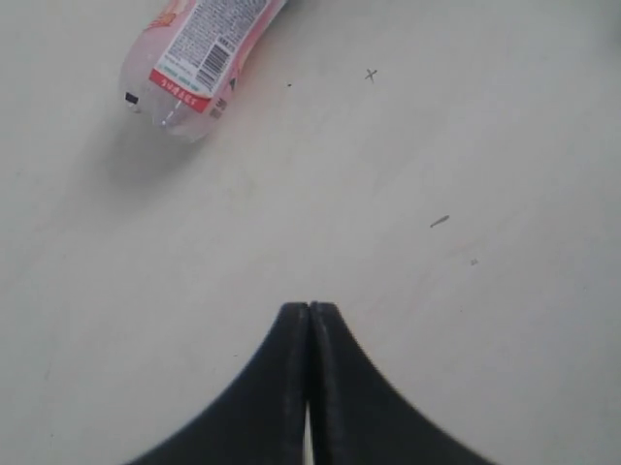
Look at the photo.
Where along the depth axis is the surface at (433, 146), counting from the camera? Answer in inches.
Roughly 12.1 inches from the viewpoint.

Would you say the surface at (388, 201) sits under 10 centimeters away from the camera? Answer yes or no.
no

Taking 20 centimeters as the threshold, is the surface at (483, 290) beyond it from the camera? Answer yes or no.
yes

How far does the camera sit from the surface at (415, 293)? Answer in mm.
Roughly 305 millimeters from the viewpoint.

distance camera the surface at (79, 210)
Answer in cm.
Around 36.4 centimeters.

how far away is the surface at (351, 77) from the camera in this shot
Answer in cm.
32.0 centimeters.

